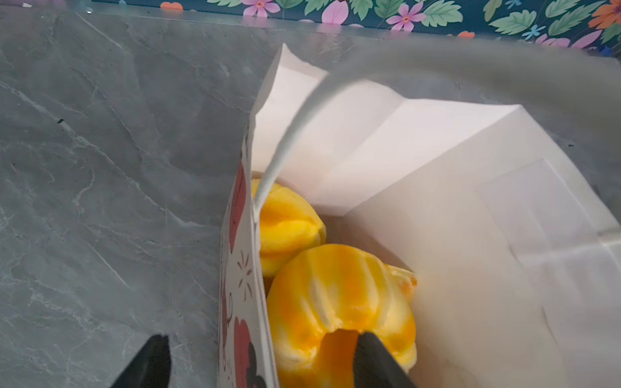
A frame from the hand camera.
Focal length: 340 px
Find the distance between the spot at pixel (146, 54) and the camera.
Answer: About 15.8 in.
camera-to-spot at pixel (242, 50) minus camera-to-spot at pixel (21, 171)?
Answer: 5.3 in.
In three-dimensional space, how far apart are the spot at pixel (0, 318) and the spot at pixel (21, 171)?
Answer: Roughly 5.3 in.
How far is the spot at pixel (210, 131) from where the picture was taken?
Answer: Close to 15.5 in.
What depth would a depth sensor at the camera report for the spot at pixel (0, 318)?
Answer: Maybe 10.8 in.
